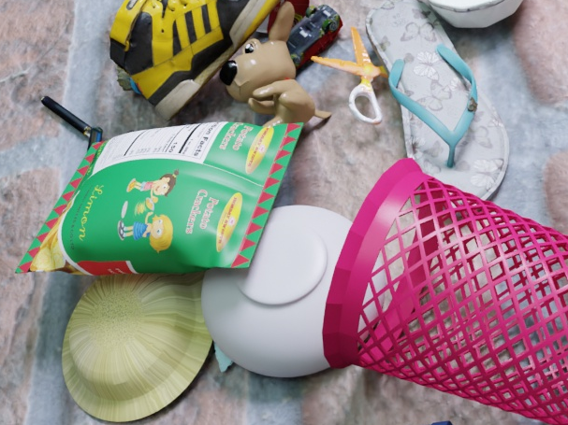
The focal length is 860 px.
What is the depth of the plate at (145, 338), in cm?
85.4
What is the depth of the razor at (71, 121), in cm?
104.5
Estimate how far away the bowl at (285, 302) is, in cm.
79.3
